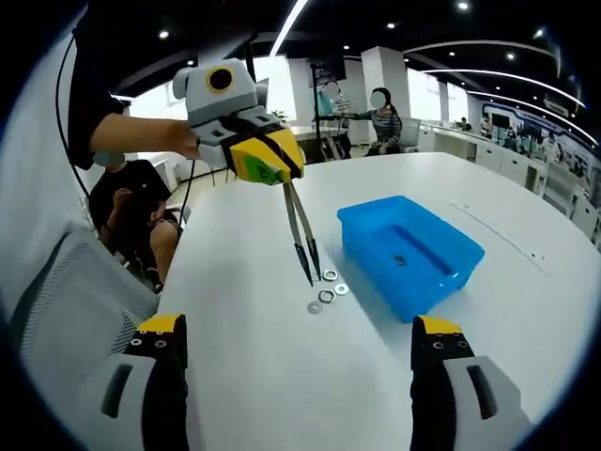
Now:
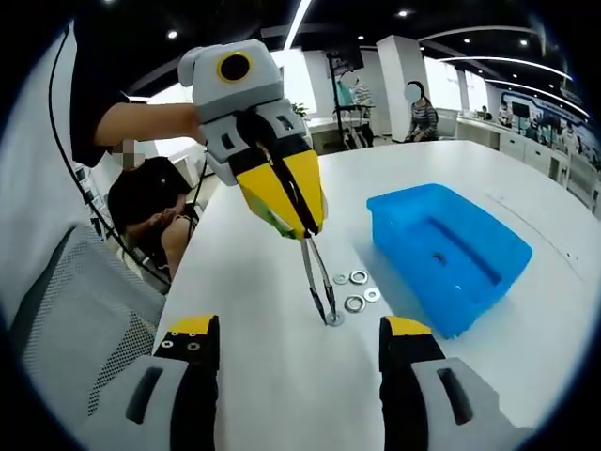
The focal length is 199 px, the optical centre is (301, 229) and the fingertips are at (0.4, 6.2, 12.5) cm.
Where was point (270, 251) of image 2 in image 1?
[253, 253]
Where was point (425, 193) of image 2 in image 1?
[390, 204]
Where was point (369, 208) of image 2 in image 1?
[339, 217]
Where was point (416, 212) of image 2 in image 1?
[381, 221]
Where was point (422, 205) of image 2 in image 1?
[386, 214]
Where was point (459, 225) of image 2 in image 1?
[420, 231]
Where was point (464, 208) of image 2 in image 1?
[424, 216]
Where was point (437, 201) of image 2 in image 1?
[400, 211]
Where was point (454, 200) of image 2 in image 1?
[416, 210]
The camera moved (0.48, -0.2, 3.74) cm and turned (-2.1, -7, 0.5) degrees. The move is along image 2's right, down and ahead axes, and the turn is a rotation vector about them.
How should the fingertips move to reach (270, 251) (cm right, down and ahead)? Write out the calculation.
Same point in image 1: (253, 253)
Lens distortion: small
With the camera's turn undone = (253, 253) rotated by (2.1, 7, -0.5) degrees = (278, 245)
Parallax in x = 278 - 270 = 8 px, too small to triangulate
Depth ≈ 25.2 cm
Right of the camera = (x - centre x) · depth / focal length = (270 - 301) · 25.2 / 199 = -3.9 cm
Down from the camera = (y - centre y) · depth / focal length = (251 - 229) · 25.2 / 199 = 2.8 cm
From the fingertips = (right, down, depth) - fingertips = (-3.9, 2.8, 25.2) - (0.4, 6.2, 12.5) = (-4.3, -3.4, 12.7) cm
Between the fingers? no
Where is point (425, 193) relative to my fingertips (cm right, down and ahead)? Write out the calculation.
Same point in image 1: (390, 204)
Lens distortion: too large to triangulate
Depth ≈ 22.0 cm
Right of the camera ≈ 16.2 cm
Down from the camera ≈ -4.7 cm
From the fingertips = (right, down, depth) - fingertips = (16.2, -4.7, 22.0) - (0.4, 6.2, 12.5) = (15.8, -10.9, 9.5) cm
Between the fingers? no
